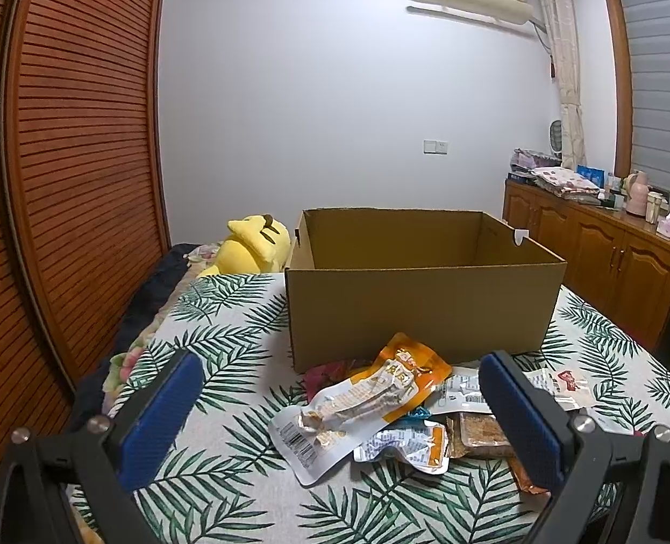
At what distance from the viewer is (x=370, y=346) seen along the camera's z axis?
1.093 feet

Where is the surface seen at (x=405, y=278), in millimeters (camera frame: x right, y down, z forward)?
(65, 6, 299)

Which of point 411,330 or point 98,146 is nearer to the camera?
point 411,330

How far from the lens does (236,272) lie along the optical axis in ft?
3.32

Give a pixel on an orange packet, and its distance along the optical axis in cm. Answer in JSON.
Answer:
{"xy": [413, 356], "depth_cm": 29.5}

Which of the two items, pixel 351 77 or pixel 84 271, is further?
pixel 351 77

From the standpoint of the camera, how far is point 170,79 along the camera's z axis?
1.73 m

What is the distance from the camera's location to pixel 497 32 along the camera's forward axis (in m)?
1.71

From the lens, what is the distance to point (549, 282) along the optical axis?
0.31 m

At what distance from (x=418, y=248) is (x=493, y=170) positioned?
2.03 metres

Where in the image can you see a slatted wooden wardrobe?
(23,170)

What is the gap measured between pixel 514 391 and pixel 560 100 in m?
2.45

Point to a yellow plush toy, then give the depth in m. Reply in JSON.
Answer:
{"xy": [254, 245], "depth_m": 1.034}

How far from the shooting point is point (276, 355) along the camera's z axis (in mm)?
375

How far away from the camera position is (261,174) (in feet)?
6.76

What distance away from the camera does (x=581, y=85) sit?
1517mm

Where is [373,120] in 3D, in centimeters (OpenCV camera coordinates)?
(24.6, -97.8, 196.9)

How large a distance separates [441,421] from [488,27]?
101.49 inches

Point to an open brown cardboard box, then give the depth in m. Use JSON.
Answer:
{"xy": [421, 310], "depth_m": 0.316}

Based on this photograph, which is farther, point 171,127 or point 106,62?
point 171,127

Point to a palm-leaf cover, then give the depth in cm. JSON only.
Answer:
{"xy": [216, 417], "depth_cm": 27.9}

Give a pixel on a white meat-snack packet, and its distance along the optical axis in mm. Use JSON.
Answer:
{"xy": [346, 417], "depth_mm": 252}

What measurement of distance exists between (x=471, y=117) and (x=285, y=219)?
149.2cm
